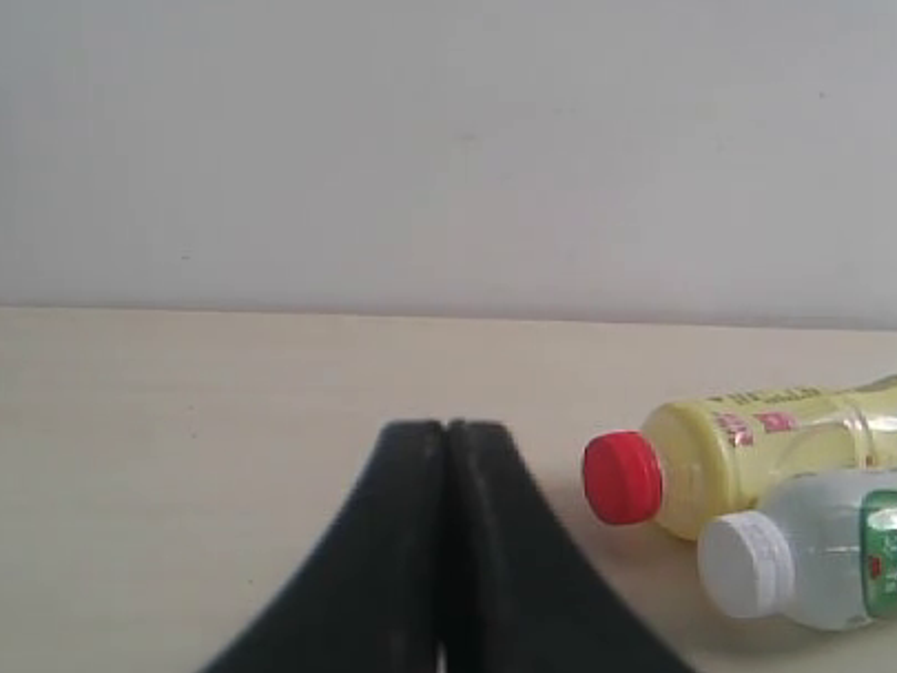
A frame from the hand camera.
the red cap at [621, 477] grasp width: 38 mm
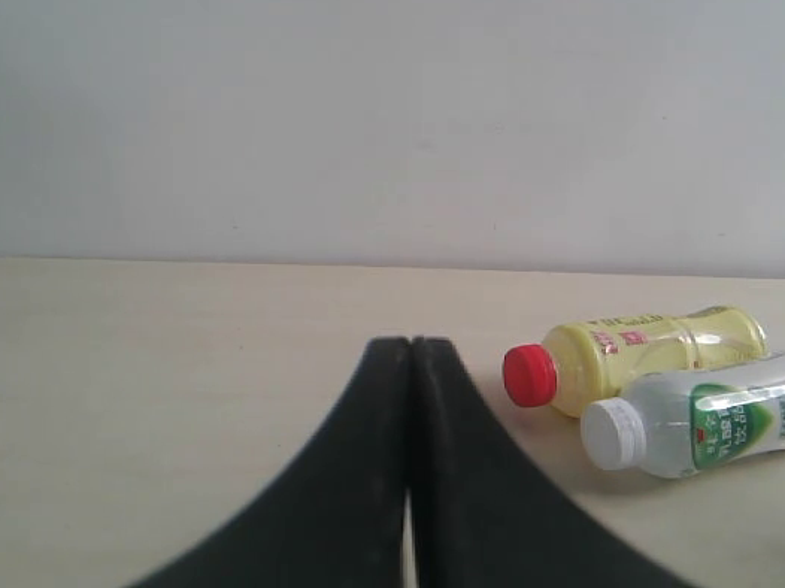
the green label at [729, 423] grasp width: 42 mm
